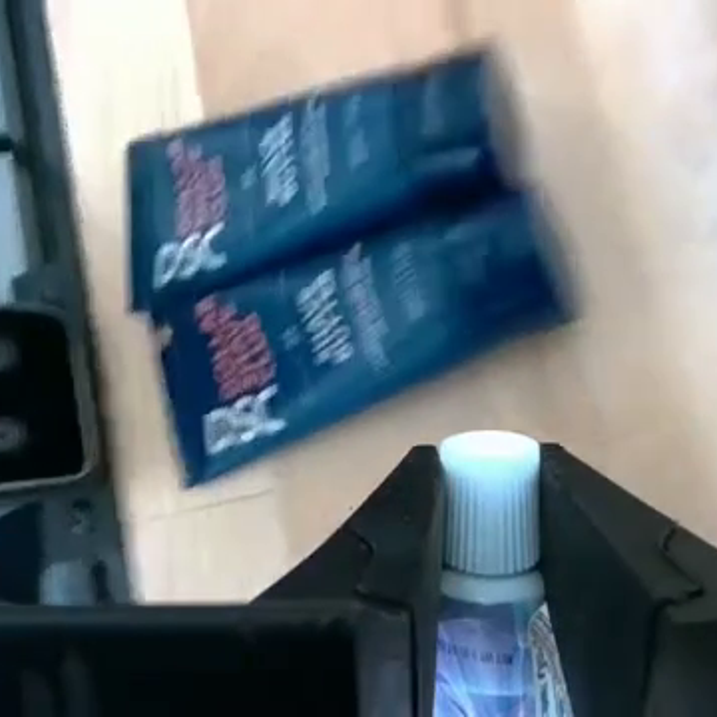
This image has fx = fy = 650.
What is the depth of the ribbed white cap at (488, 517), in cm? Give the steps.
True span ≈ 2.2 cm
Opposite edges: (488, 431), (488, 576)
Span in the image = 576 − 431 = 145 px
Distance from the camera = focal length × true span ÷ span in the image = 650 × 2.2 ÷ 145 = 9.9 cm
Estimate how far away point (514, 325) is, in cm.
11.9
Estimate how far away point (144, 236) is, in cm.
15.7
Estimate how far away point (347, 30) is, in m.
0.15
